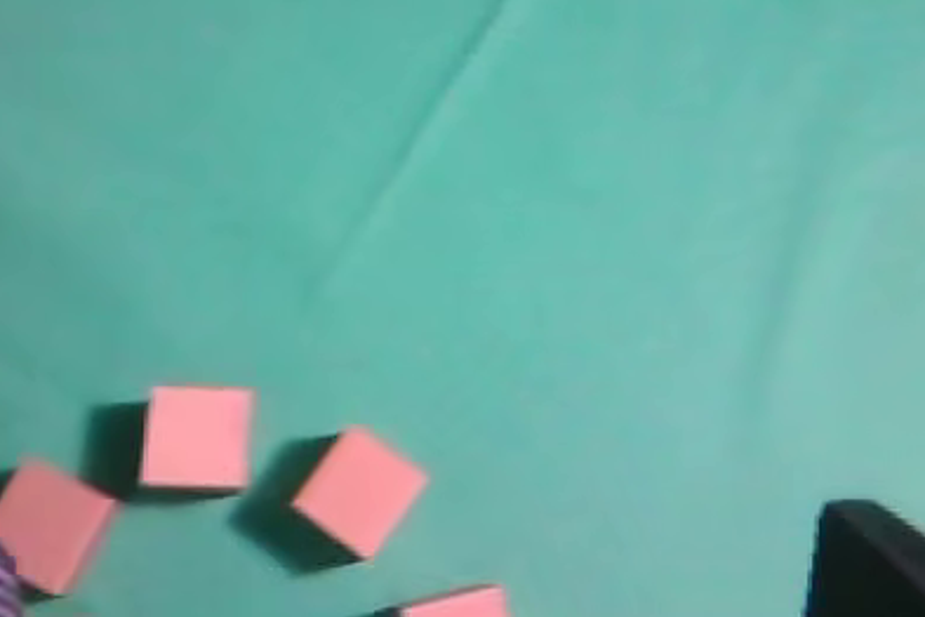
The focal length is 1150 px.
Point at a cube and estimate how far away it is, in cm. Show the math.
Location: (361, 486)
Endpoints: (329, 533), (390, 450)
Span in pixels = sqrt((390 - 329)**2 + (533 - 450)**2) = 103 px
True span ~ 3.0 cm
Depth = focal length * true span / span in pixels = 1150 * 3.0 / 103 = 33.5 cm
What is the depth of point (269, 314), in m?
0.39
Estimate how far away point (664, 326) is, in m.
0.41
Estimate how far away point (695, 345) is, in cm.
40.9
